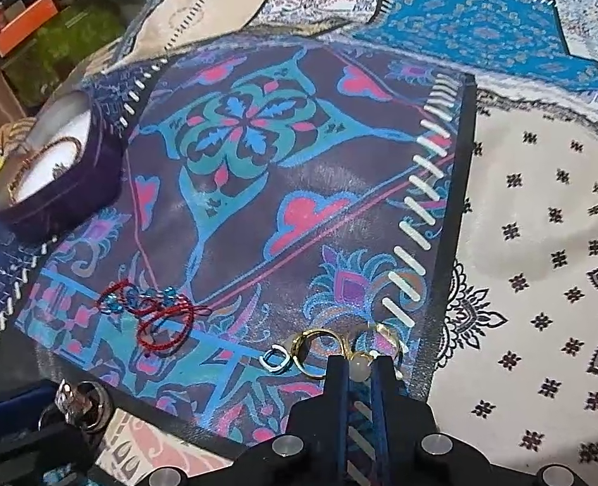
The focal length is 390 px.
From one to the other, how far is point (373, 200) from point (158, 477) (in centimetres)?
12.3

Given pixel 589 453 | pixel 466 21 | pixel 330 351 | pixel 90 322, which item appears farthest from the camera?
pixel 466 21

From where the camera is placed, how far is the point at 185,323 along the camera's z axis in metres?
0.16

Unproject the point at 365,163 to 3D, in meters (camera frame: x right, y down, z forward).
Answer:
(0.027, -0.033, 0.159)

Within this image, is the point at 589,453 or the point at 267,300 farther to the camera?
the point at 267,300

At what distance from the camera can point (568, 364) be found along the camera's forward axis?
97 mm

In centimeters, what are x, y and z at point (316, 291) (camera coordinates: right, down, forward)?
(0.6, 1.9, 14.9)

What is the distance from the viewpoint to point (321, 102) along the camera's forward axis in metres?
0.19

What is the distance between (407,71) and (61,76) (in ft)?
4.28

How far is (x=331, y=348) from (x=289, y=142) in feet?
0.30

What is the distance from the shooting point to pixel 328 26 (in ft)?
1.06

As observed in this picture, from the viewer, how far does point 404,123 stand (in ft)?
0.54

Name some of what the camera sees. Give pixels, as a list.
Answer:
- red string bracelet (153, 313)
- purple jewelry box (58, 171)
- pale stone (365, 358)
- small blue ring (276, 361)

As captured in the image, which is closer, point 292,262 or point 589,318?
point 589,318

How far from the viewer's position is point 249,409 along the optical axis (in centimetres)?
12.9

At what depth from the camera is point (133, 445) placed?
0.12 meters

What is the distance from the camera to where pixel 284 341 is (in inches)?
5.65

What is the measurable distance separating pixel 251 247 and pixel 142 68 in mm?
198
